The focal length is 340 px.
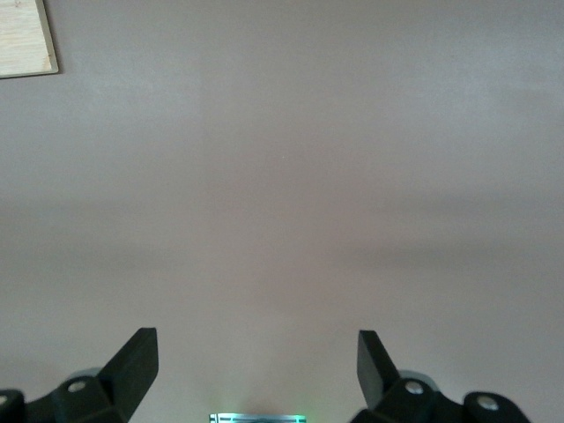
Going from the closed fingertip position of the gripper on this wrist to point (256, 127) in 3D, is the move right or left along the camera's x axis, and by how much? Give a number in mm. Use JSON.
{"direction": "left", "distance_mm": 33}

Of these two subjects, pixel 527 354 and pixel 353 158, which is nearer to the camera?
pixel 353 158

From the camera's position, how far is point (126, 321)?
25.40 inches

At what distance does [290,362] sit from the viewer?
26.03 inches

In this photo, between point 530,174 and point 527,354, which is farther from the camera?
point 527,354

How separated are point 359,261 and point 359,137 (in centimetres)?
21.5

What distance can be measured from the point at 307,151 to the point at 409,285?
0.30m

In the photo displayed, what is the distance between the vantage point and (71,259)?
0.61 m

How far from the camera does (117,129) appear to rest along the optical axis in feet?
1.81

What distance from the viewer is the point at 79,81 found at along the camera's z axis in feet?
1.75

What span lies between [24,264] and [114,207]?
0.697 feet

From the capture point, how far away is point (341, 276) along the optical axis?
0.61 metres

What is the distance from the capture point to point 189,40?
1.684ft

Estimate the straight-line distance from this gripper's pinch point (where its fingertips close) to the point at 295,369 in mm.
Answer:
560

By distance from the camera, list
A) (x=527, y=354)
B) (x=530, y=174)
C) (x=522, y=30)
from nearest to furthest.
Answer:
(x=522, y=30)
(x=530, y=174)
(x=527, y=354)

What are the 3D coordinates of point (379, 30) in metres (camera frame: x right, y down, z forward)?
(0.142, -0.272, 0.505)

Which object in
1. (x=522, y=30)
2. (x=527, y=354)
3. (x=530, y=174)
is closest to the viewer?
(x=522, y=30)

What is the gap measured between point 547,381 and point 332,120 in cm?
65.6

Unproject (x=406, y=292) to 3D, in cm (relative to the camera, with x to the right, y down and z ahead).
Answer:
(22.2, 14.4, 61.6)

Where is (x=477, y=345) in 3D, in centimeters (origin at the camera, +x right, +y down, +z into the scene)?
(36.7, 25.1, 64.2)

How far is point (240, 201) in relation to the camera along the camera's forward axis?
57.9cm

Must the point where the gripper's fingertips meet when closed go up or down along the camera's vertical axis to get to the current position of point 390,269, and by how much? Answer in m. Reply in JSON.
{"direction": "down", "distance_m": 0.041}

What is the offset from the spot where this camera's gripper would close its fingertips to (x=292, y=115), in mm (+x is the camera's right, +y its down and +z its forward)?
(23, -215, 376)

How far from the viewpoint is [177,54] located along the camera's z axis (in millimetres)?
519

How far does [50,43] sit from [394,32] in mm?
520

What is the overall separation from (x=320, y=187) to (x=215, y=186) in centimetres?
17.6

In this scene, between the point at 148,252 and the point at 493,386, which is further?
the point at 493,386
